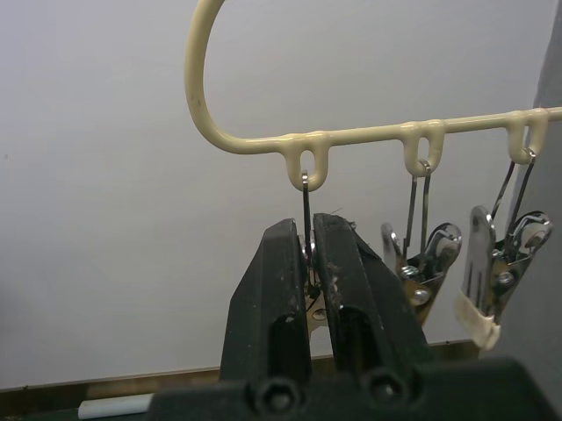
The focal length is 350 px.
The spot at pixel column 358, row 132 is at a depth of 147 millimetres.
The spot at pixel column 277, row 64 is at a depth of 658 millimetres.
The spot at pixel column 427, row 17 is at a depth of 643 millimetres.
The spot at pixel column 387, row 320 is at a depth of 65 millimetres.
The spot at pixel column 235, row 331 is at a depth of 68 millimetres.
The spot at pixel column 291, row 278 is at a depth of 74 millimetres.
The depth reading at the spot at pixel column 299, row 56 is 656 millimetres.
